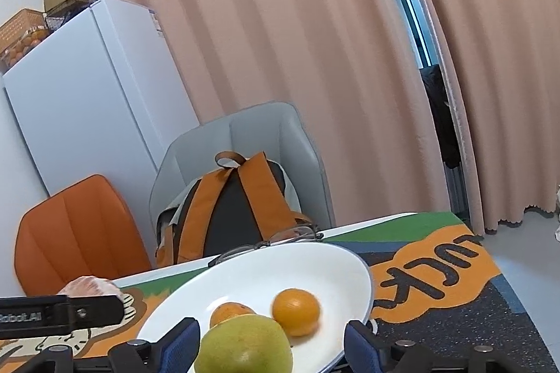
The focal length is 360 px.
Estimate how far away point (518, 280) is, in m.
1.17
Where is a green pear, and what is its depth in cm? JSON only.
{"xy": [244, 357], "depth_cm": 19.0}
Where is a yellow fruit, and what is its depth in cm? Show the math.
Location: (295, 309)
Opposite edges: (280, 292), (314, 331)
Size in the image = √((314 - 280)² + (331 - 292)²) = 52 px
True size ≈ 4.0 cm
Distance = focal length · true size / size in the image = 360 · 4.0 / 52 = 27.7 cm
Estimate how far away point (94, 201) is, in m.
1.07
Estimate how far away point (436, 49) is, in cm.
119.0
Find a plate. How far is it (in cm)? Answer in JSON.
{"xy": [325, 270], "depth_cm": 31.6}
